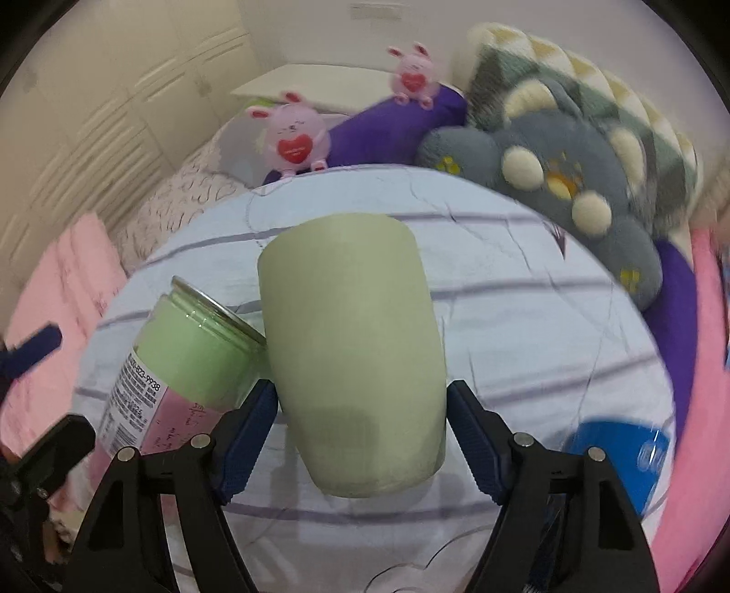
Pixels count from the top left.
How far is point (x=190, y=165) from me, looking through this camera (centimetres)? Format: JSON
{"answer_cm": 99.4}

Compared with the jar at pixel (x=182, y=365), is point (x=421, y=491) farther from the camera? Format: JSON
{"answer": true}

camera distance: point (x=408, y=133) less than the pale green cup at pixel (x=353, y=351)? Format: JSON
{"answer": false}

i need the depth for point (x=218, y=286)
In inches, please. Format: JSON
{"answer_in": 7.4}

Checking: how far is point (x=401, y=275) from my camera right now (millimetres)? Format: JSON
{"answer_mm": 102}

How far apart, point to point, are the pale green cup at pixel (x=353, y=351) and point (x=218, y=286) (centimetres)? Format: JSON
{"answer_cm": 14.4}

